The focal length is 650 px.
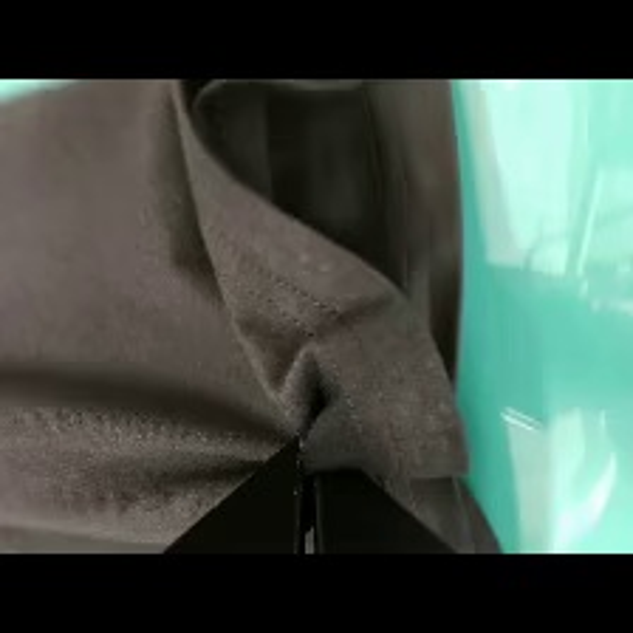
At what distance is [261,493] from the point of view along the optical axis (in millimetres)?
129

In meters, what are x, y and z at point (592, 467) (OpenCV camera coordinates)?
(0.098, 0.036, 0.201)

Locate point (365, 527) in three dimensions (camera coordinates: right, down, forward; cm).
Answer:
(1.6, 3.1, 11.3)

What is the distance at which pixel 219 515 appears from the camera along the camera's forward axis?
0.12 m

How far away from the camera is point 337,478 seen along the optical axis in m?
0.14

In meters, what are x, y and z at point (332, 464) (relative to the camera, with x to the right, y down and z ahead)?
(0.013, 0.025, 0.144)

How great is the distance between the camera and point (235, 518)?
11.8 cm

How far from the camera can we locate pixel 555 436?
0.660 ft

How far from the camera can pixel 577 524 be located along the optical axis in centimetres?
20.8

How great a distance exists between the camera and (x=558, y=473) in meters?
0.20

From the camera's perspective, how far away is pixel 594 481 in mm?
202

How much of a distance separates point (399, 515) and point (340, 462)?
2.9 cm

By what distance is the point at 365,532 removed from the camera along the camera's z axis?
0.364ft
